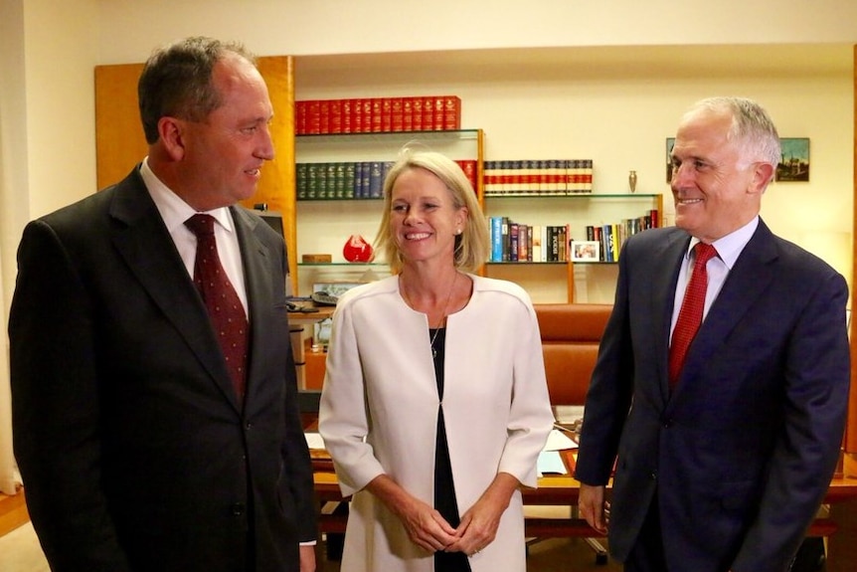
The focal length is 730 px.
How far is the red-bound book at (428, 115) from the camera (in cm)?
520.3
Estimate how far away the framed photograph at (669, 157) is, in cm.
534.0
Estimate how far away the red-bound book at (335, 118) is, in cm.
524.6
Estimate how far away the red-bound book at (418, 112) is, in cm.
520.3
